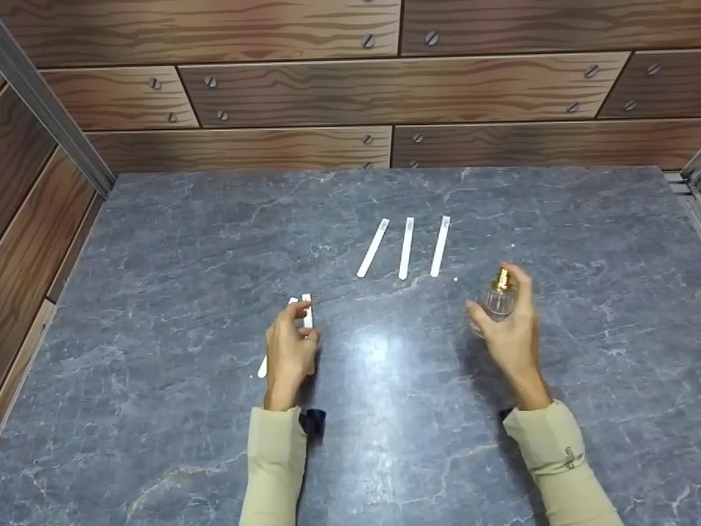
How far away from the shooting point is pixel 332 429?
1.799 feet

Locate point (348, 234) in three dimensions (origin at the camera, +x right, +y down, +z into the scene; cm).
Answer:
(-0.3, -5.1, 71.6)

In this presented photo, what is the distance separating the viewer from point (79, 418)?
56.5cm

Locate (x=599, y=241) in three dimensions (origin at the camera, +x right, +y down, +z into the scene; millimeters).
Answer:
(432, -38, 697)

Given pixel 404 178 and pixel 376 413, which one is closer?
pixel 376 413

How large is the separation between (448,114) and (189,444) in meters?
0.658

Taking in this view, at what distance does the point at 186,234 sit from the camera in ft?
2.391

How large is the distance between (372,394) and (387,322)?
0.371ft

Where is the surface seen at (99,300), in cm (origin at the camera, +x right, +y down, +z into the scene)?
(-42.4, 6.4, 66.4)

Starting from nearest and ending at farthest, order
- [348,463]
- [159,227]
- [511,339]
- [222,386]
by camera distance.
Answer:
[511,339], [348,463], [222,386], [159,227]

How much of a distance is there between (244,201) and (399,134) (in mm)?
321

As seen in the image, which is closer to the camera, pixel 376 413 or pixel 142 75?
pixel 376 413

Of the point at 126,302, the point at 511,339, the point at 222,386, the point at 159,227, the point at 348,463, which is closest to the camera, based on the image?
the point at 511,339

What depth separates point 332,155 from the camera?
0.775m

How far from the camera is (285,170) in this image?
31.58 inches

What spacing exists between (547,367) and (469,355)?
0.110 m

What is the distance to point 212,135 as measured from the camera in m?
0.740

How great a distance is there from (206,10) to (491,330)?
0.578 meters

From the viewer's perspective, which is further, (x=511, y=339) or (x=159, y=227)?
(x=159, y=227)

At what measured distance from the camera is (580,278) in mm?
660

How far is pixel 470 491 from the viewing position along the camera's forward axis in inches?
19.90

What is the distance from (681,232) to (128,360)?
94.8 cm

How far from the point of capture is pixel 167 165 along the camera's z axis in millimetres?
800
